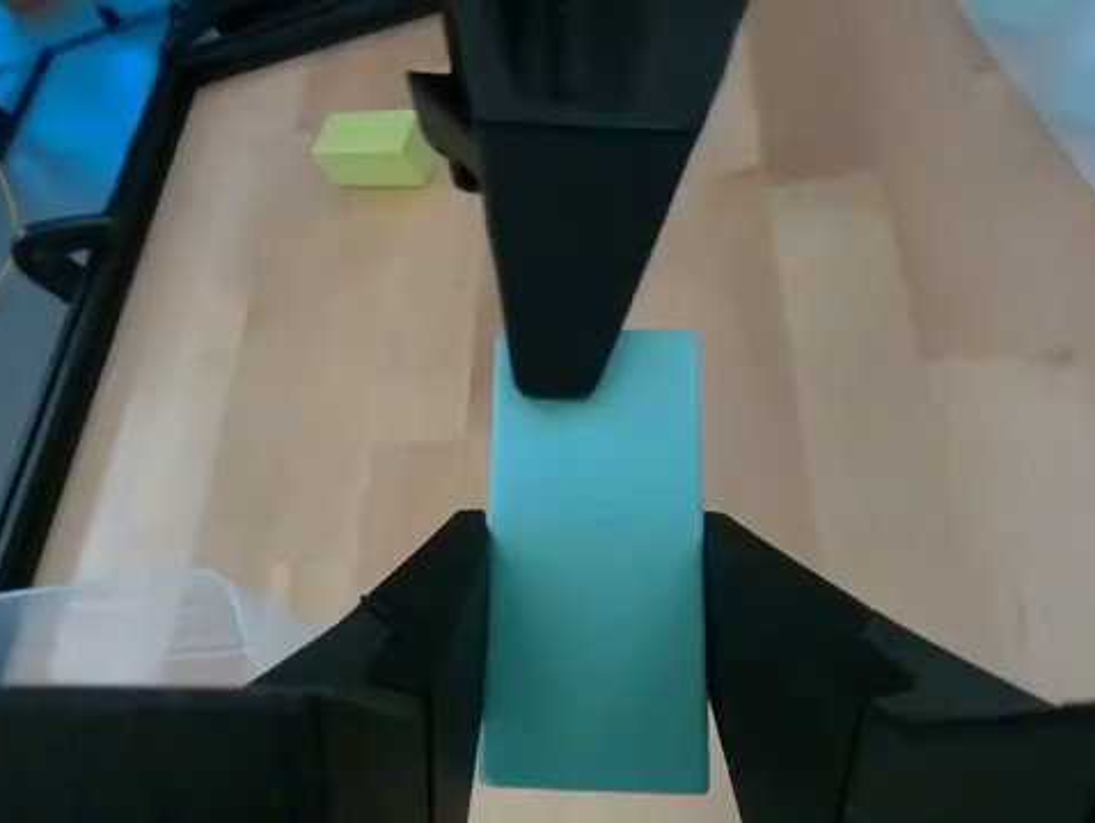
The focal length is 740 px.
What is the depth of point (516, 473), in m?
0.104
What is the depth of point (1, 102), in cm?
263.3
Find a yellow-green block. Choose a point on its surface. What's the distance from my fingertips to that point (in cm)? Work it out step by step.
Where the fingertips would meet: at (598, 550), depth: about 11.0 cm
Yellow-green block: at (372, 150), depth: about 40.5 cm
Forward = object depth - fingertip depth = 40.5 - 11.0 = 29.5 cm
Right of the fingertips: about -9.6 cm
Down from the fingertips: about -16.7 cm
Total distance = sqrt(forward^2 + right^2 + down^2) = sqrt(29.5^2 + (-9.6)^2 + (-16.7)^2) = 35.2 cm
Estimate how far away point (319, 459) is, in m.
0.356
